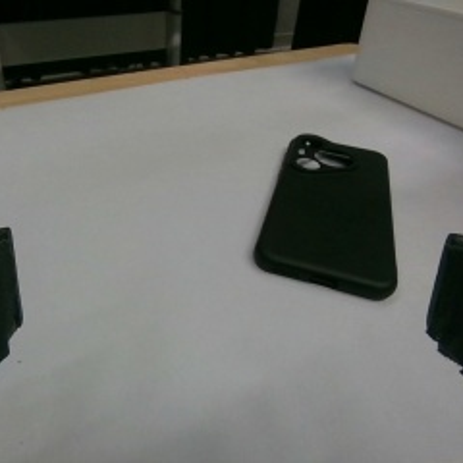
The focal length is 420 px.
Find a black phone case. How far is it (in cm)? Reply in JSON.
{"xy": [325, 245], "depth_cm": 24.0}
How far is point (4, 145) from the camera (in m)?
0.330
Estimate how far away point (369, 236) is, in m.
0.250
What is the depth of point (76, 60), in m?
1.689
